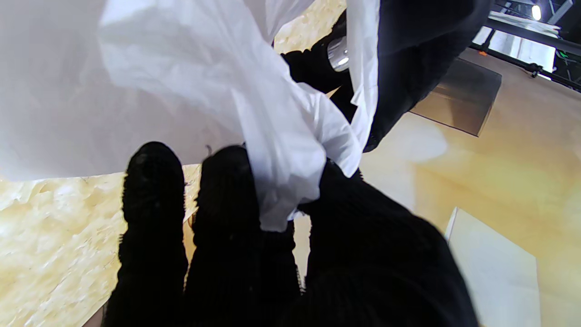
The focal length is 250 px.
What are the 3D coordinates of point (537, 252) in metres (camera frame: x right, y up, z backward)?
(0.476, -0.167, -0.448)

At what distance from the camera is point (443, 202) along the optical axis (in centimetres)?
50.5

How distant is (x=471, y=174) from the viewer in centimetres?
53.1

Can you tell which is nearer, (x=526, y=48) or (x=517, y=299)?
(x=517, y=299)

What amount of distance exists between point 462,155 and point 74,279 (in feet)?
2.42

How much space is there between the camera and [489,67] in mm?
698

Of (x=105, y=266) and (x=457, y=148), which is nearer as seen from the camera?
(x=105, y=266)

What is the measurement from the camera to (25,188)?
0.21m

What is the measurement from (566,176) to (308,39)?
62.3 centimetres

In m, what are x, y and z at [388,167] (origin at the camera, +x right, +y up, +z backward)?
(0.246, -0.012, -0.557)

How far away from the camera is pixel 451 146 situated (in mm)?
567

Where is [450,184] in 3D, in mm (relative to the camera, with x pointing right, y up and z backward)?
(364, -47, -523)

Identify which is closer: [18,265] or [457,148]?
[18,265]

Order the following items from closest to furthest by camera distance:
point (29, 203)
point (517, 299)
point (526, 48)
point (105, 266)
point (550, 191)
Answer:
point (29, 203) < point (105, 266) < point (517, 299) < point (550, 191) < point (526, 48)

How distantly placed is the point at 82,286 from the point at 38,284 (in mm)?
68

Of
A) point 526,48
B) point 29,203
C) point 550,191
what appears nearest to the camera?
point 29,203

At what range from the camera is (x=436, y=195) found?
51.3 cm

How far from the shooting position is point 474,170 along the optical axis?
0.53m

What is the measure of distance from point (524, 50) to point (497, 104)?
1.08 meters

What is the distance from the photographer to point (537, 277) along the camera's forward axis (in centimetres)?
42.8

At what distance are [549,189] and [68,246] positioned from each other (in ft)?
2.74

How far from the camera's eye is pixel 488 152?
0.55 metres

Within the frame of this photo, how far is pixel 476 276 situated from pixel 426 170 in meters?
0.21
